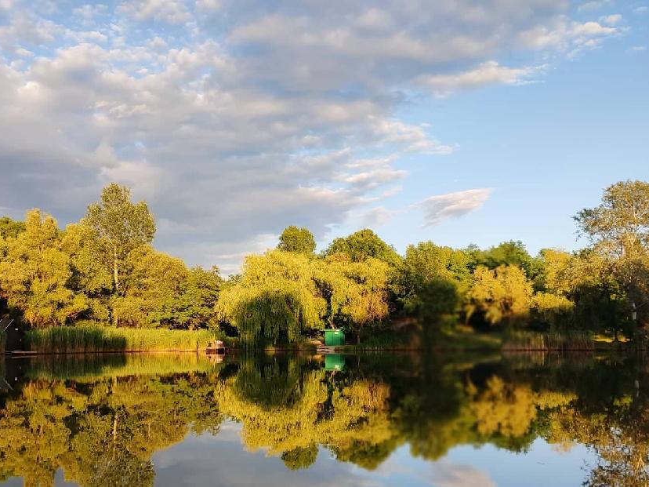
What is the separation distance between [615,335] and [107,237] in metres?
55.3

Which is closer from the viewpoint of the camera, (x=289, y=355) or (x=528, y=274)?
(x=528, y=274)

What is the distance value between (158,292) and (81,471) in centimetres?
5637

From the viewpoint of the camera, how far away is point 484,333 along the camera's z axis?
10.1m

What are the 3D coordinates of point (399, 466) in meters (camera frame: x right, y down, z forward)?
(1.14, 3.45, 9.07)

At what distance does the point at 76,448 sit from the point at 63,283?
49.5 m

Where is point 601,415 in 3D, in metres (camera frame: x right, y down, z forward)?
(6.25, 3.89, 13.63)

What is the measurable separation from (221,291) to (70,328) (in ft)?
48.0

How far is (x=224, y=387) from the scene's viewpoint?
22.1 metres

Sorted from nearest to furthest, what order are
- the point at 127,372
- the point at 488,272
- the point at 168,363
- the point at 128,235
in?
1. the point at 488,272
2. the point at 127,372
3. the point at 168,363
4. the point at 128,235

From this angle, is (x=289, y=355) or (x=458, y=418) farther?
(x=289, y=355)

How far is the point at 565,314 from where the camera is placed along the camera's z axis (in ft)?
49.2

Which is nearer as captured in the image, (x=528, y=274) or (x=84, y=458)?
(x=84, y=458)

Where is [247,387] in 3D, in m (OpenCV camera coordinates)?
(-2.95, 5.47, 21.79)

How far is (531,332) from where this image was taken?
11.9 meters

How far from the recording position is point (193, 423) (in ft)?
45.7

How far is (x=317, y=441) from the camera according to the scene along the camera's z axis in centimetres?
1135

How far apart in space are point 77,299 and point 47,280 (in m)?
3.76

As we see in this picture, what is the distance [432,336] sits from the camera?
10.0 metres

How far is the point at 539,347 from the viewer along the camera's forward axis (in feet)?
43.2

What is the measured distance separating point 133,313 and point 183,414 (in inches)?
1901

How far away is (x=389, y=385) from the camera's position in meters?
19.1

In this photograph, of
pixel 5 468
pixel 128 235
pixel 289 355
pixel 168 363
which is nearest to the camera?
pixel 5 468
